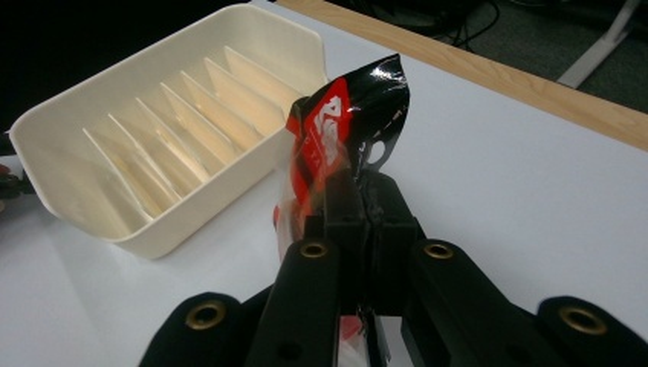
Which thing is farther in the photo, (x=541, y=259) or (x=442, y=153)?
(x=442, y=153)

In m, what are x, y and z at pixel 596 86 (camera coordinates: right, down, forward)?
(1.004, -0.355, 1.211)

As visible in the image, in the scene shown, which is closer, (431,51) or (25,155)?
(25,155)

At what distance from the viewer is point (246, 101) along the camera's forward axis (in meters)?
0.338

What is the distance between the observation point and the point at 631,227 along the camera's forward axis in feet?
0.809

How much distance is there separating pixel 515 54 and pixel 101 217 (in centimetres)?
159.8

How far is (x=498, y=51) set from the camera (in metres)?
1.416

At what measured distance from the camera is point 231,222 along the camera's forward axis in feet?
0.947

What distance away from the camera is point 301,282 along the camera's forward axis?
0.062 metres

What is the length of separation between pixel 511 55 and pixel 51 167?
1598 millimetres

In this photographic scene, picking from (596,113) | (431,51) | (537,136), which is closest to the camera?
(537,136)

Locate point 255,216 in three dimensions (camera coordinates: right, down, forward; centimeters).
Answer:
(-5.9, 2.9, 29.0)

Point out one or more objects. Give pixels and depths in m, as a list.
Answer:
- tray (168, 144): 0.352 m

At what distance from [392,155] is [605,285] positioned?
18.2 centimetres

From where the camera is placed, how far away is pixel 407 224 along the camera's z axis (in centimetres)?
7.7

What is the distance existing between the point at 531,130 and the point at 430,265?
311mm

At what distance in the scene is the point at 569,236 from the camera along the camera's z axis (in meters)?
0.248

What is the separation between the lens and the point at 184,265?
269 millimetres
